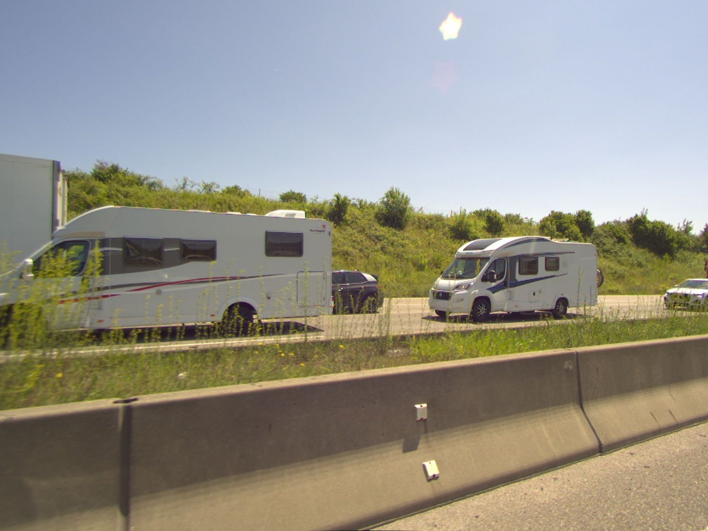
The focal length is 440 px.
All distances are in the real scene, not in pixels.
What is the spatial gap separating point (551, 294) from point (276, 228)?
10276 millimetres

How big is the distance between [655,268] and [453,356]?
57.9 meters

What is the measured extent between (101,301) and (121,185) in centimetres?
2369

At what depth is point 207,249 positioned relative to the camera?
11242 mm

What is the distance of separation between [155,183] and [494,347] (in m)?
33.1

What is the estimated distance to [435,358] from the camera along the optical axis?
3.82 metres

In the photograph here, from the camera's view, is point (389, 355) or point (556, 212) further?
point (556, 212)

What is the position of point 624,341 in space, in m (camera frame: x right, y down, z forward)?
(2.69, 0.73, 4.24)

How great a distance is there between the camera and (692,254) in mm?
60387

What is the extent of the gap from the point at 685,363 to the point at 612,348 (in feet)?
4.64

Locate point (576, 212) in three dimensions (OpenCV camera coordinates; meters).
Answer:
(27.78, -6.41, 53.50)

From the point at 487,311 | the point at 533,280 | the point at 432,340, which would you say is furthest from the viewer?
the point at 533,280

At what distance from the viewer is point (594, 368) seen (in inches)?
156

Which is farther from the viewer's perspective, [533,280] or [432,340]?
[533,280]

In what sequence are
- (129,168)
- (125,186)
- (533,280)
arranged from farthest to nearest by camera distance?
(129,168) → (125,186) → (533,280)

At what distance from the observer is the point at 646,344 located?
4.40 meters

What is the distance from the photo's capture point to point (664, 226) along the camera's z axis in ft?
189

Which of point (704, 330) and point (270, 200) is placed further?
point (270, 200)

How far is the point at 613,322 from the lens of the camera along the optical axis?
564cm

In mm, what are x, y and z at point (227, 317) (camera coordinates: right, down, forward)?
(-950, 375, 3304)

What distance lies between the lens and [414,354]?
13.5 ft

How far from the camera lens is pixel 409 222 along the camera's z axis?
40801mm

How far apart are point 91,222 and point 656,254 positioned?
2594 inches
